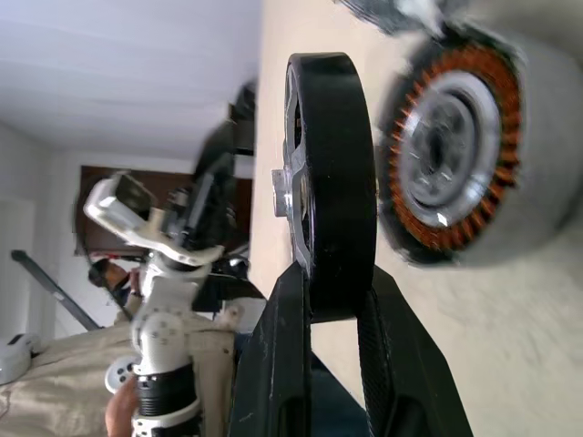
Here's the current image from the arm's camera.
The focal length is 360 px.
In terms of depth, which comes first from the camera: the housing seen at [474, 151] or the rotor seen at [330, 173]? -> the rotor
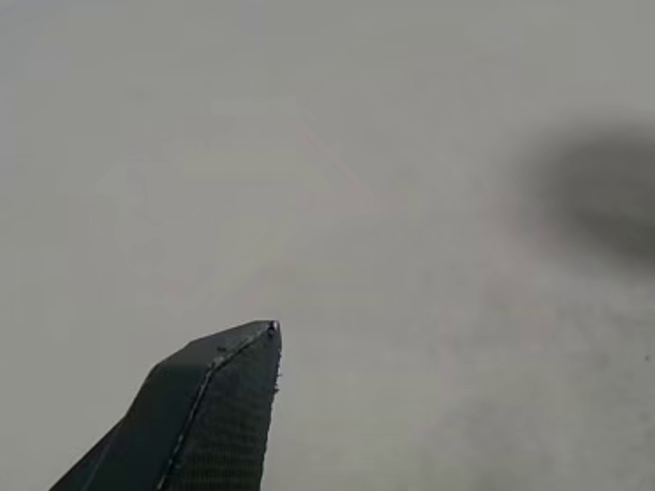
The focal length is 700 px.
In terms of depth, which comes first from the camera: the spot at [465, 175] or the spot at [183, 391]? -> the spot at [183, 391]
